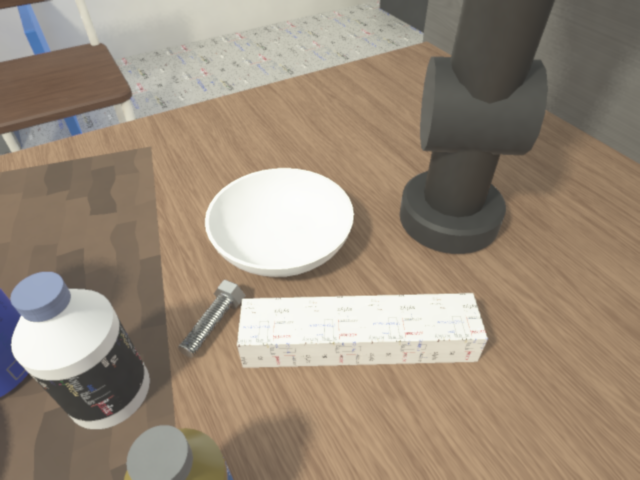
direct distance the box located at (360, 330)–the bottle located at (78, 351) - 204 mm
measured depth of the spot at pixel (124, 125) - 666 mm
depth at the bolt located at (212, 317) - 412 mm
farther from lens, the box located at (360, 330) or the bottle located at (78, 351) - the box
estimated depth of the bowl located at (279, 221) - 517 mm
